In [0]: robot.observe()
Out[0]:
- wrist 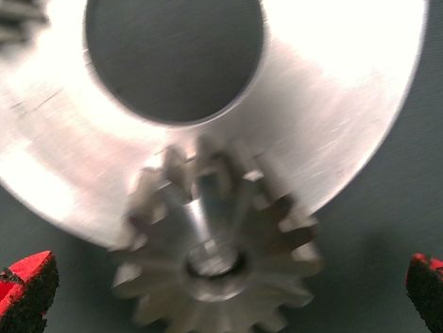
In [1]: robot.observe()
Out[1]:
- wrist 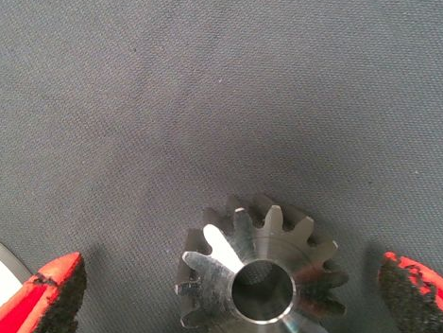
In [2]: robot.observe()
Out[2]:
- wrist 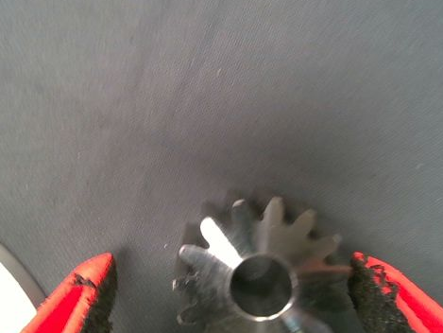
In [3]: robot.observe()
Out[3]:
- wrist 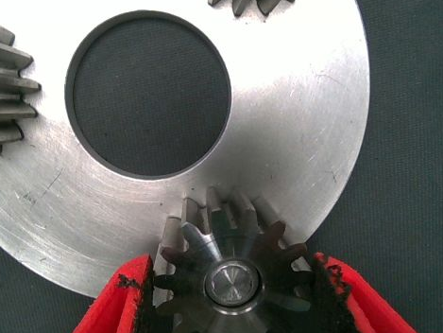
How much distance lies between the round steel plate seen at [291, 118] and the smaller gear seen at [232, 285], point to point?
5.4 centimeters
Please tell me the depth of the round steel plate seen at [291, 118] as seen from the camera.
11.5 centimeters
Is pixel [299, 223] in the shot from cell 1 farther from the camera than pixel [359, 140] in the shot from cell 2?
nope
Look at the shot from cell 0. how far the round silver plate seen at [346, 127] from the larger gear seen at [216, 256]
5.1 centimeters
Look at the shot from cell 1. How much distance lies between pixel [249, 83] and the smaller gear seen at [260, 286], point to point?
5.9 centimeters
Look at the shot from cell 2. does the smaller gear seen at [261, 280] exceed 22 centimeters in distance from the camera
nope
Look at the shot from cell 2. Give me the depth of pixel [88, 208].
10.7 centimeters
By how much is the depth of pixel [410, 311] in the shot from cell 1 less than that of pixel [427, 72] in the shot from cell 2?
2.3 centimeters
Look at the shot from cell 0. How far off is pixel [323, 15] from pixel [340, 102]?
2.3 centimeters
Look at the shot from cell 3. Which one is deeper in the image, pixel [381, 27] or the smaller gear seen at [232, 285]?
pixel [381, 27]
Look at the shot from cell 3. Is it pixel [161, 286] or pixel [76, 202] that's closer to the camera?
pixel [161, 286]
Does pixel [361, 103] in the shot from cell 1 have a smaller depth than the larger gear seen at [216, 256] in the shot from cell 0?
nope
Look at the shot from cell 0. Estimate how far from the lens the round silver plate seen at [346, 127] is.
10.4 centimeters
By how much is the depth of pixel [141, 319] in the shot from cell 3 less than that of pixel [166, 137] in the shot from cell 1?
3.2 centimeters
